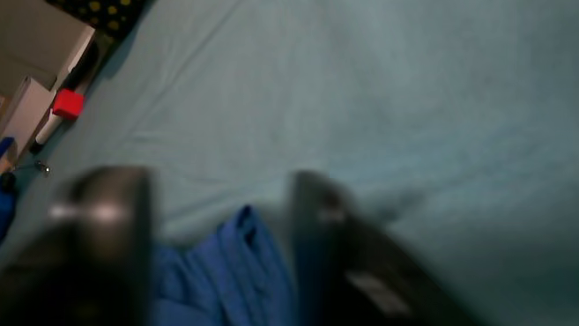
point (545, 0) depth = 20.3 centimetres
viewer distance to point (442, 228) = 19.4 centimetres
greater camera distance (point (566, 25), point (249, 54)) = point (249, 54)
